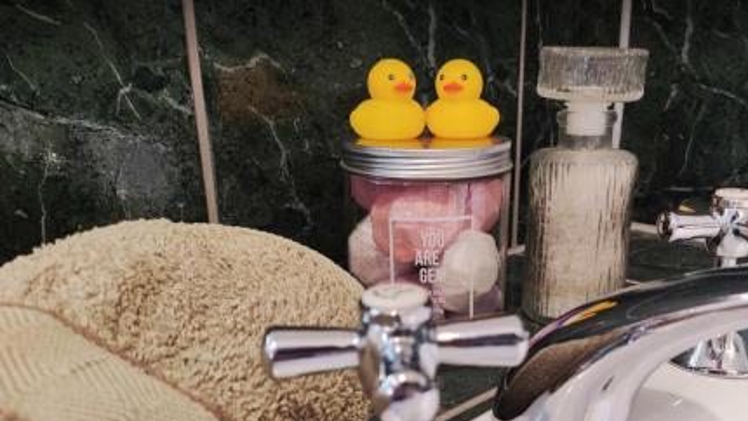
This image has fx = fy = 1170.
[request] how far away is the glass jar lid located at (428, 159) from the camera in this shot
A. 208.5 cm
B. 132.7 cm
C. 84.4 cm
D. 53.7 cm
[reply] D
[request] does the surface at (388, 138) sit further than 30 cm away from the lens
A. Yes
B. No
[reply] A
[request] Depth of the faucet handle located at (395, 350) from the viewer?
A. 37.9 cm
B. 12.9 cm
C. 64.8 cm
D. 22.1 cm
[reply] A
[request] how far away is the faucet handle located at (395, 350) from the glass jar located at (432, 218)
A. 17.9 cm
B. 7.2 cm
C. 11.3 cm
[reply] A
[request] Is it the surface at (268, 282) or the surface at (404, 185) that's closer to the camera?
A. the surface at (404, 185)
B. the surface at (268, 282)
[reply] B
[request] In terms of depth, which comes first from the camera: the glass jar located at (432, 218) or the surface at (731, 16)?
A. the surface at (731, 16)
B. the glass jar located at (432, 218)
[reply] B
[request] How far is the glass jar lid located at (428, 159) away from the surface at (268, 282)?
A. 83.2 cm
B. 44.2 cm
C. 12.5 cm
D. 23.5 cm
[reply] C
